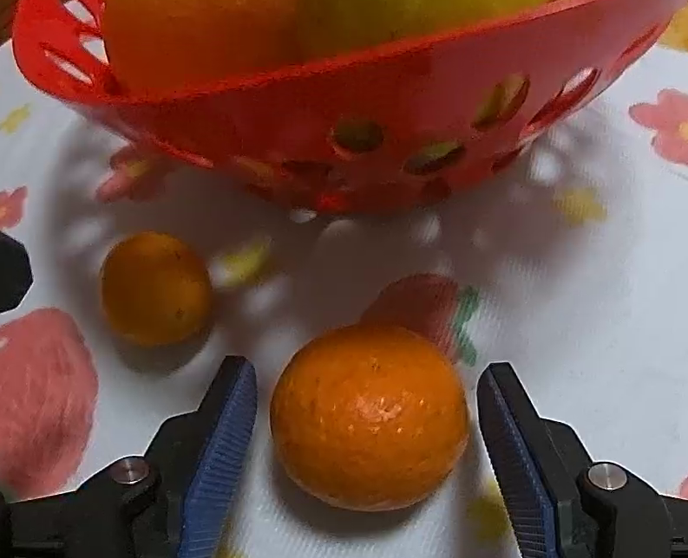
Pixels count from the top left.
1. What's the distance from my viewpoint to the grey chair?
There isn't a grey chair in this view.
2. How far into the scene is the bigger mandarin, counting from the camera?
approximately 10.7 cm
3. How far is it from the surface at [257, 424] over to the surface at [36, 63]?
approximately 12.2 cm
